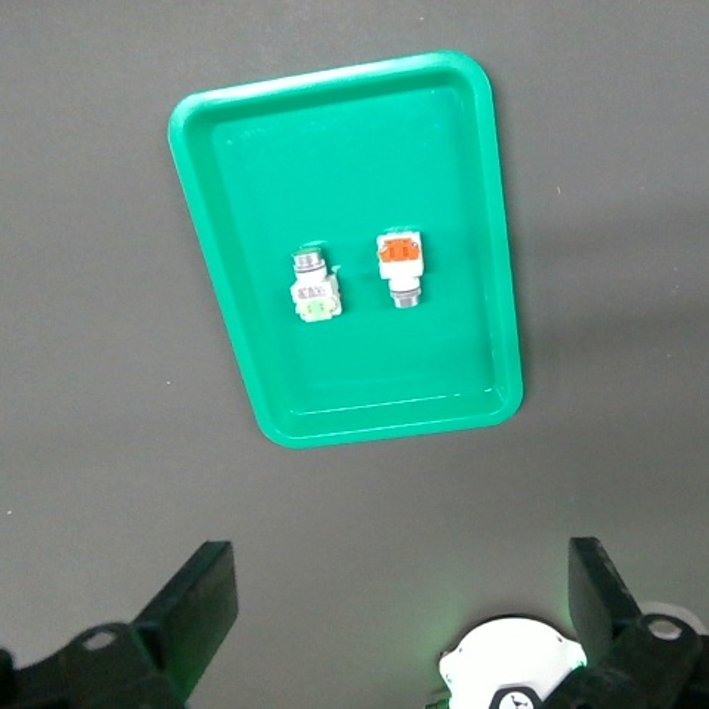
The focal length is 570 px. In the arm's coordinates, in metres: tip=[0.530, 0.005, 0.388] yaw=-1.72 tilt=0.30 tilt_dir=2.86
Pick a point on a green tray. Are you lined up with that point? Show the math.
Green tray: pixel (336, 158)
Spot straight below the gripper: (444, 269)
Error right in the picture ~ -0.092 m
Error up in the picture ~ 0.099 m
Picture right, in the arm's axes = (cos(yaw), sin(yaw)) = (cos(-1.72), sin(-1.72)) = (-0.149, -0.989)
Picture up, in the arm's axes = (-sin(yaw), cos(yaw)) = (0.989, -0.149)
Move = error right * picture right + error up * picture up = -0.092 * (-0.149, -0.989) + 0.099 * (0.989, -0.149) = (0.112, 0.076) m
Goal = tip + move = (0.530, 0.005) + (0.112, 0.076) = (0.642, 0.081) m
Length of the move = sqrt(0.112**2 + 0.076**2) = 0.135 m
Lined up (within 0.02 m)? 0.135 >= 0.02, so no
